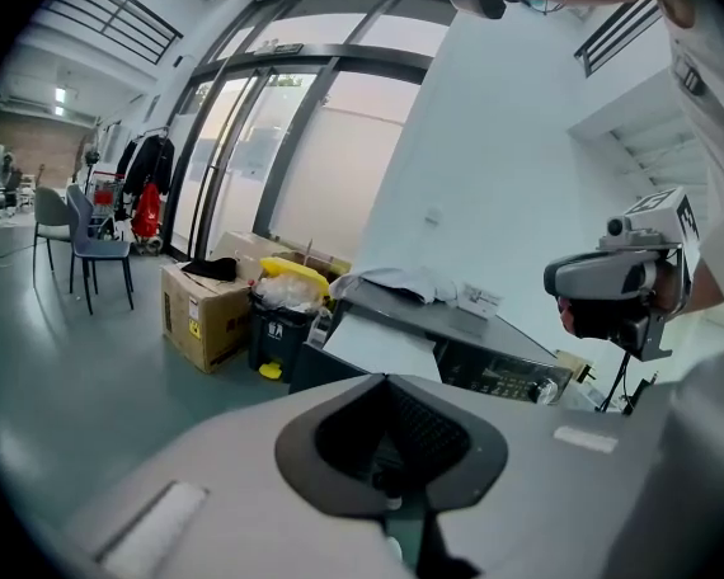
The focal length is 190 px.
Based on this photo, what's the distance between the crumpled white cloth at (x=391, y=283) and the spot at pixel (x=367, y=285), in cm?
6.3
Out of the spot at pixel (x=441, y=112) and the black control strip at (x=499, y=373), which one is the farther away?
spot at pixel (x=441, y=112)
In terms of depth, which comes first from the camera: the spot at pixel (x=329, y=150) or the spot at pixel (x=417, y=367)?
spot at pixel (x=417, y=367)
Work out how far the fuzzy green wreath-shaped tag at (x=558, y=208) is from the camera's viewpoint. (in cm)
no fuzzy green wreath-shaped tag in view
From where this photo was taken, how far away is the tall glazed wall at (x=291, y=154), in cm?
140.5
Point to the yellow lid, then give the depth in cm.
(x=311, y=274), 92.4 cm
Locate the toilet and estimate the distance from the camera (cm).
toilet not visible
